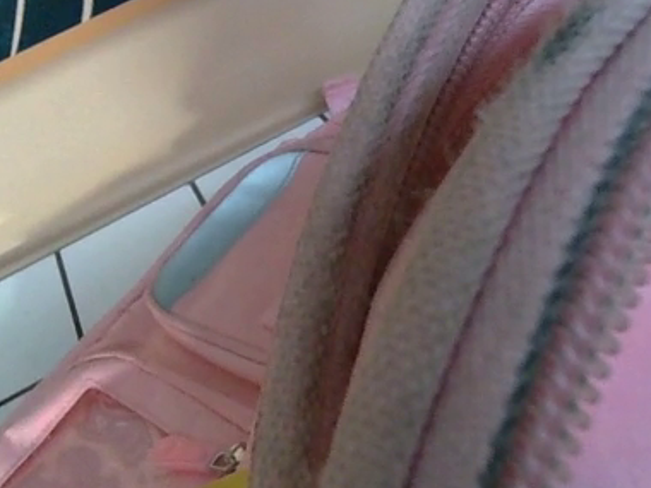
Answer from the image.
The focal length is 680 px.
> In this picture, how far from the camera is pixel (232,286)?
A. 5.0 centimetres B. 29.3 centimetres C. 16.3 centimetres D. 9.1 centimetres
B
> What's the range from the camera to pixel (238,351)?
A. 45.2 centimetres B. 26.9 centimetres
B
> Which of these two is further from the camera: pixel (131,245), pixel (215,333)?
A. pixel (215,333) B. pixel (131,245)
B
> What's the distance to pixel (131,346) from the camera position?
A. 57.8 centimetres B. 14.1 centimetres C. 117.0 centimetres D. 28.6 centimetres
D
> Depth-wise, pixel (185,482) or pixel (615,406): which comes first?
A. pixel (615,406) B. pixel (185,482)
A
> What distance is there between pixel (215,333) and pixel (185,482)?
A. 5.9 centimetres B. 3.9 centimetres C. 9.1 centimetres
A
